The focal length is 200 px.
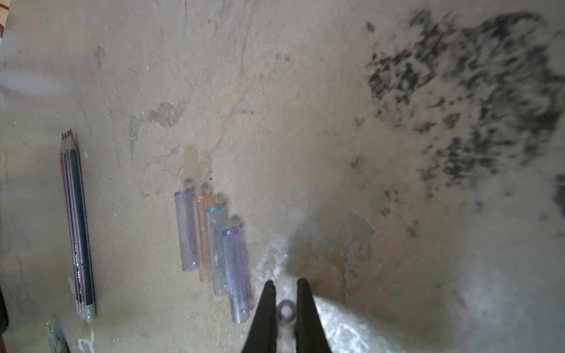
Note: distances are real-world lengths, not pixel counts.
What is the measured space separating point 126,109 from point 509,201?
0.716 ft

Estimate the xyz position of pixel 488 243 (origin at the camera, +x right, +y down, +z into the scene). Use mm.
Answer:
(68, 21, 68)

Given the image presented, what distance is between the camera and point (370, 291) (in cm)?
8.7

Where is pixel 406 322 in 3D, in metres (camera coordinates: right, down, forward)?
(0.049, 0.055, 0.082)

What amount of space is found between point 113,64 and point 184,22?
82mm

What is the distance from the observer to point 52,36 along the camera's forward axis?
0.666 feet

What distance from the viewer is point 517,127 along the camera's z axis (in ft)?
0.20

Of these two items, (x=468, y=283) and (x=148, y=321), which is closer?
(x=468, y=283)

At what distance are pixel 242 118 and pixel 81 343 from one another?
348mm

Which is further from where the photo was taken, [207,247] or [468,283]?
[207,247]

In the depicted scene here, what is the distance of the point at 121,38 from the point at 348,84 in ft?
0.56

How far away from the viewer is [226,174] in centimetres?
11.6

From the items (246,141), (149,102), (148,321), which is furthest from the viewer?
(148,321)

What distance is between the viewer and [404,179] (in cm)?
7.7

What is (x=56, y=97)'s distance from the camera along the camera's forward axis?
213mm

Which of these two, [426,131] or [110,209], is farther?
[110,209]

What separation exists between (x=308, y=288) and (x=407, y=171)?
59 millimetres

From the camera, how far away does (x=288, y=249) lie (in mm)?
103

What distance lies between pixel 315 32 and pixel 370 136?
0.153ft

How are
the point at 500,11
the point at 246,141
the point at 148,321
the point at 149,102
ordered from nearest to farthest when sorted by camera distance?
the point at 500,11 < the point at 246,141 < the point at 149,102 < the point at 148,321

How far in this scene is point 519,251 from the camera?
65 mm

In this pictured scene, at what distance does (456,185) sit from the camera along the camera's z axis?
0.07 meters

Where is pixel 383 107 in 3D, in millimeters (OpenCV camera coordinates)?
(38, -24, 78)
